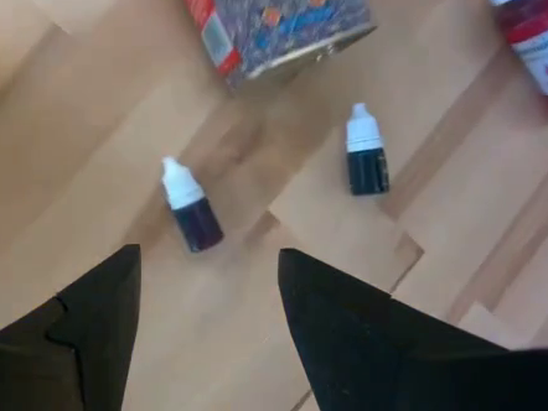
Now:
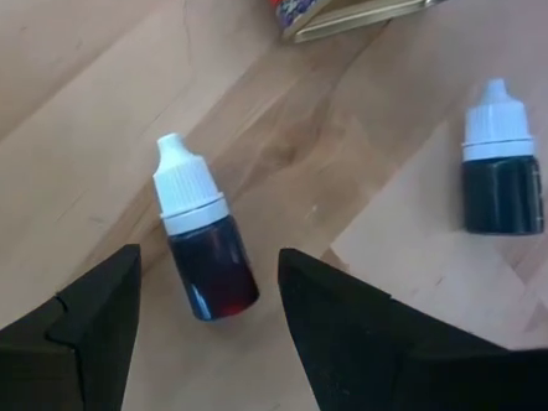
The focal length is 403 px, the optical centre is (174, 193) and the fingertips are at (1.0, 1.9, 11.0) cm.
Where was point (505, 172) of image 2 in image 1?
[367, 158]
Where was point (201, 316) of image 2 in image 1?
[192, 250]
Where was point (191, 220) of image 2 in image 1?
[183, 201]
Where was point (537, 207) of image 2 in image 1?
[384, 177]
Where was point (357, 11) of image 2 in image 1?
[274, 72]
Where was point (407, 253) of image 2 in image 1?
[316, 209]
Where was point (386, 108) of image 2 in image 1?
[298, 125]
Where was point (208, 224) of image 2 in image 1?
[193, 203]
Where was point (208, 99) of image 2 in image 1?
[189, 134]
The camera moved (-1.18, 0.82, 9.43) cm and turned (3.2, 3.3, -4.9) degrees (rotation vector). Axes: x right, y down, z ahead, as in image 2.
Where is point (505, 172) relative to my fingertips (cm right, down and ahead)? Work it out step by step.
In image 1: (367, 158)
Lens distortion: small
Corrected for the turn = (367, 158) rotated by (-3.2, -3.3, 4.9) degrees = (340, 196)
Disparity in x = 340 - 505 = -165 px
Pixels from centre = 340 - 174 = 166 px
Depth = (focal length × move right - pixels from centre × move ahead) / disparity = (403 × (-1.18) - 166 × 9.43) / (-165) = (-475.54 - 1565.38) / (-165) = -2040.92 / (-165) = 12.4 cm
Right of the camera = (x - centre x) × depth / focal length = (505 - 174) × 12.4 / 403 = 10.2 cm
Down from the camera = (y - centre y) × depth / focal length = (172 - 193) × 12.4 / 403 = -0.6 cm
Offset = (right, down, depth) - fingertips = (10.2, -0.6, 12.4) - (1.0, 1.9, 11.0) = (9.2, -2.5, 1.4) cm
If I closed now, would that point be between the fingertips? no
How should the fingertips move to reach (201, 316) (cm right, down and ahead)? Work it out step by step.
In image 1: (192, 250)
Lens distortion: small
Corrected for the turn = (192, 250) rotated by (-3.2, -3.3, 4.9) degrees = (163, 273)
Disparity in y = 273 - 316 = -43 px
Pixels from centre = 273 - 193 = 80 px
Depth = (focal length × move down - pixels from centre × move ahead) / disparity = (403 × 0.82 - 80 × 9.43) / (-43) = (330.46 - 754.4) / (-43) = -423.94 / (-43) = 9.9 cm
Right of the camera = (x - centre x) × depth / focal length = (201 - 174) × 9.9 / 403 = 0.7 cm
Down from the camera = (y - centre y) × depth / focal length = (316 - 193) × 9.9 / 403 = 3.0 cm
Offset = (right, down, depth) - fingertips = (0.7, 3.0, 9.9) - (1.0, 1.9, 11.0) = (-0.3, 1.1, -1.1) cm
If I closed now, would that point be between the fingertips? yes
